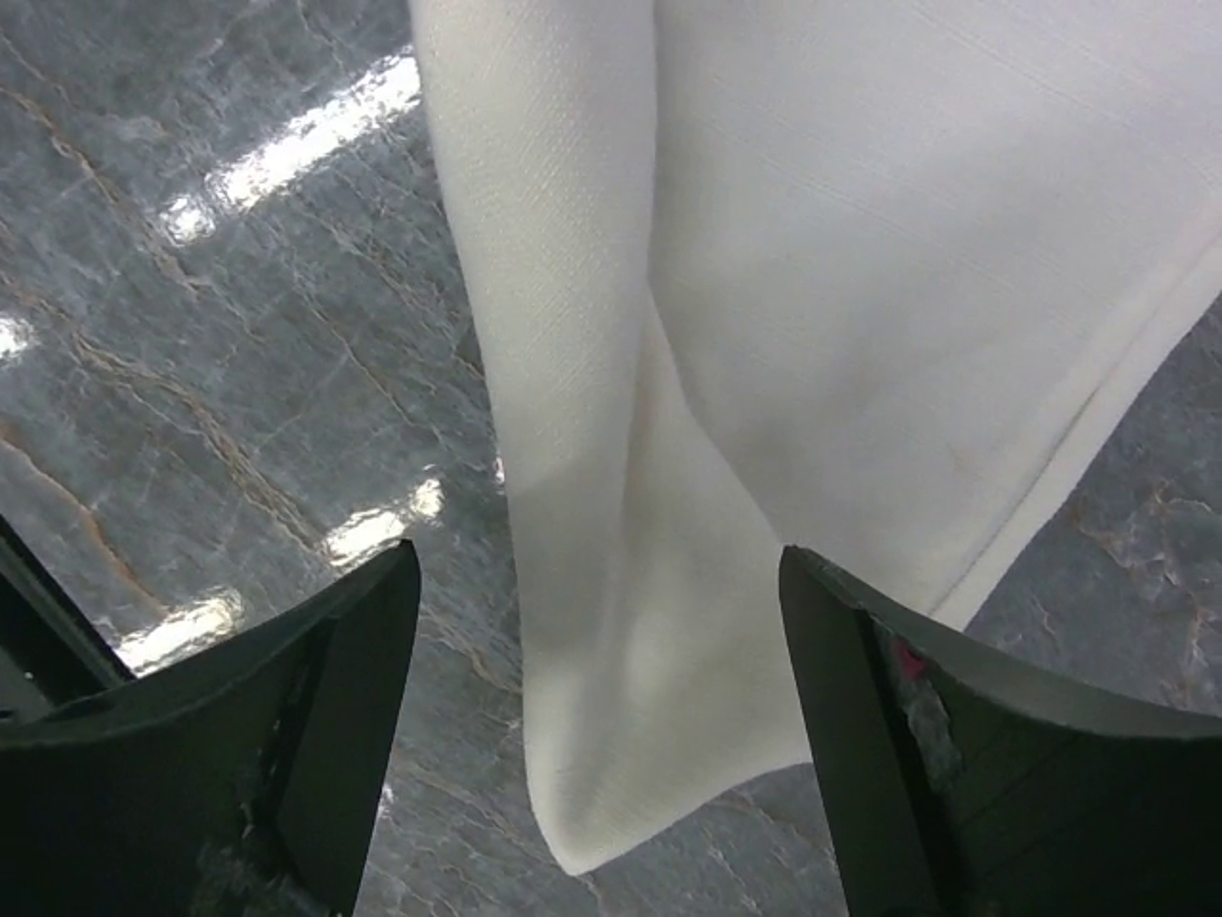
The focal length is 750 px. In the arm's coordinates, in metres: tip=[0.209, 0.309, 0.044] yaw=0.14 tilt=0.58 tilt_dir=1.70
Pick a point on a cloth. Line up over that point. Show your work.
Cloth: pixel (829, 276)
Going straight down, the gripper lands at: (597, 528)
Offset right in the picture ~ 0.051 m
Offset up in the picture ~ 0.054 m
Picture right, in the arm's axes = (cos(yaw), sin(yaw)) = (cos(0.14), sin(0.14)) = (0.990, 0.140)
Picture up, in the arm's axes = (-sin(yaw), cos(yaw)) = (-0.140, 0.990)
Move = offset right * picture right + offset up * picture up = 0.051 * (0.990, 0.140) + 0.054 * (-0.140, 0.990) = (0.043, 0.061) m
Target = tip + move = (0.209, 0.309) + (0.043, 0.061) = (0.252, 0.370) m
Distance to move = sqrt(0.043**2 + 0.061**2) = 0.075 m
Lined up before moving (within 0.02 m)? 0.075 >= 0.02, so no
